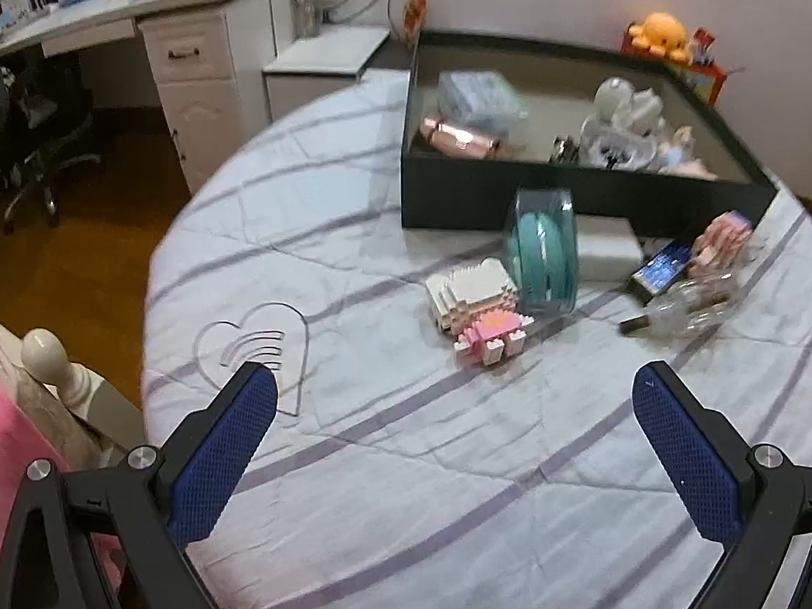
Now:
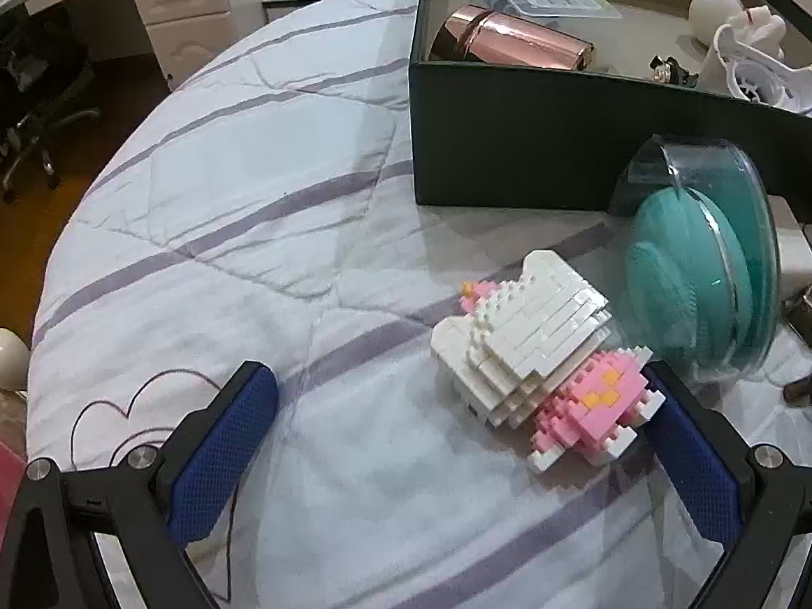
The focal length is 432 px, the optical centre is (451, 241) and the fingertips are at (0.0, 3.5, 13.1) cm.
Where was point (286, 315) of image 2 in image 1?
[333, 277]
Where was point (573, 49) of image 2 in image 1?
[487, 144]
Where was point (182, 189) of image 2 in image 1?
[263, 214]
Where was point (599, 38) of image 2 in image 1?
[517, 129]
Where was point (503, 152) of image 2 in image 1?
[447, 200]
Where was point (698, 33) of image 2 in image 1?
[601, 113]
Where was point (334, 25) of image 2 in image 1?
[347, 116]
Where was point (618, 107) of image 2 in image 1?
[511, 176]
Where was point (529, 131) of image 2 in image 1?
[459, 189]
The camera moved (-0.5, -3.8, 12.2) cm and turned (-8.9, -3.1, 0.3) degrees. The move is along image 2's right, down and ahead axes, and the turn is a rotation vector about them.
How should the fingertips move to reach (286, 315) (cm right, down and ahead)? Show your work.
Same point in image 1: (333, 277)
Lens distortion: small
Without the rotation = (333, 277) rotated by (8.9, 3.1, -0.3) degrees = (358, 210)
Shift in y = 210 - 315 = -105 px
Pixels from centre = 210 - 241 = -31 px
Depth = (focal length × move down - pixels from centre × move ahead) / shift = (432 × (-3.8) - (-31) × 12.2) / (-105) = (-1641.6 - (-378.2)) / (-105) = -1263.4 / (-105) = 12.0 cm
Right of the camera ≈ -4.9 cm
Down from the camera ≈ 2.2 cm
From the fingertips = (right, down, depth) - fingertips = (-4.9, 2.2, 12.0) - (0.0, 3.5, 13.1) = (-4.9, -1.3, -1.1) cm
If I closed now, would that point be between the fingertips? maybe
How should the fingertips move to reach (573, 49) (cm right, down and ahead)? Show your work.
Same point in image 1: (487, 144)
Lens distortion: too large to triangulate
Depth ≈ 13.3 cm
Right of the camera ≈ 4.2 cm
Down from the camera ≈ -6.5 cm
From the fingertips = (right, down, depth) - fingertips = (4.2, -6.5, 13.3) - (0.0, 3.5, 13.1) = (4.2, -10.0, 0.2) cm
If I closed now, would that point be between the fingertips? no
